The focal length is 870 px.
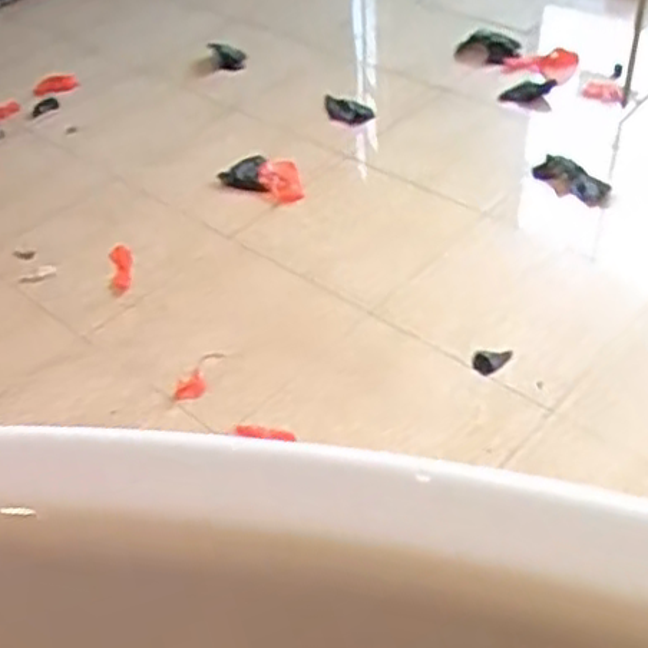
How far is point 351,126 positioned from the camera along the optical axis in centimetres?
156.6

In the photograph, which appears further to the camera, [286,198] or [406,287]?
[286,198]

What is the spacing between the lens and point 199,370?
1180mm

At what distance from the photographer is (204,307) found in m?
1.274

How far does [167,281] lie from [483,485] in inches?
40.02

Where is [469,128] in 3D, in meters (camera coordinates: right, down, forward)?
(0.256, -0.345, 1.531)

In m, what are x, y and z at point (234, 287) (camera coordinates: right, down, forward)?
(-0.134, -0.055, 1.293)

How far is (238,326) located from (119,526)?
87.8 cm

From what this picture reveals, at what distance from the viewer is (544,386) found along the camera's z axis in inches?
44.36

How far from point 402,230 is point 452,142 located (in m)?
0.231

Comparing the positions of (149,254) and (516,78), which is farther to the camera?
(516,78)

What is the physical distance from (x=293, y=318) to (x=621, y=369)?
1.464ft

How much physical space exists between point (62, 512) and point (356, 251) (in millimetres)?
1009

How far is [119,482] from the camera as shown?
1.203 ft

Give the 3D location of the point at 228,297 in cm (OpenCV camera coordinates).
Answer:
(-14.1, -3.9, 128.1)

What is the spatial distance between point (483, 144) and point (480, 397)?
55.1 centimetres

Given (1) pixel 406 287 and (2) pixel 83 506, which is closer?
(2) pixel 83 506

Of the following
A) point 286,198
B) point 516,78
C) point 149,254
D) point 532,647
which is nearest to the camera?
point 532,647

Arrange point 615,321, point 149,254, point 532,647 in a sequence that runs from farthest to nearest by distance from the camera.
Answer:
point 149,254 > point 615,321 > point 532,647

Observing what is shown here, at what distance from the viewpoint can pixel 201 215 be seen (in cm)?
142.1

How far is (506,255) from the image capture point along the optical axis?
132.1 centimetres

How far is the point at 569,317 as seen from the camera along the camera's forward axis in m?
1.213

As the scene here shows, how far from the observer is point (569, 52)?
1748 millimetres
